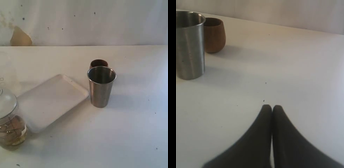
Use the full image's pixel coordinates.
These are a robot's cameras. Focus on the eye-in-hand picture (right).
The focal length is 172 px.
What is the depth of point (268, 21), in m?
0.70
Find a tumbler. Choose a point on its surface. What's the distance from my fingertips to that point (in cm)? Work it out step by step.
Where the fingertips would meet: at (272, 125), depth ≈ 12.0 cm
Tumbler: at (185, 45), depth ≈ 30.9 cm
Ahead = object depth − fingertip depth = 30.9 − 12.0 = 18.9 cm
Right of the fingertips ≈ -15.3 cm
Down from the fingertips ≈ -8.9 cm
Distance = √(ahead² + right² + down²) = √(18.9² + (-15.3)² + (-8.9)²) = 25.9 cm
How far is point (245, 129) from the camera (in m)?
0.28
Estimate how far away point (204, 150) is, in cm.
24.3
